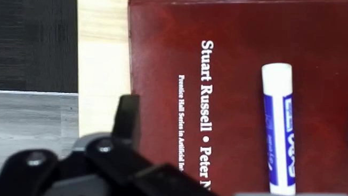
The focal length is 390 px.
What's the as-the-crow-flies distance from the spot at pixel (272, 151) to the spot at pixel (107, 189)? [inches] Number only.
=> 7.0
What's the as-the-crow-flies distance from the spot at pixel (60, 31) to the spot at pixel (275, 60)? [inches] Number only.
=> 39.9
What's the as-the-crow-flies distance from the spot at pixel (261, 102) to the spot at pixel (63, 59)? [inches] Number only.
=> 39.9
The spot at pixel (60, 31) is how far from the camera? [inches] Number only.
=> 46.1
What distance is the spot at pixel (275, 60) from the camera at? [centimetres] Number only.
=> 26.2
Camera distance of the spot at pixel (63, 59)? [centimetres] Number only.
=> 119.5
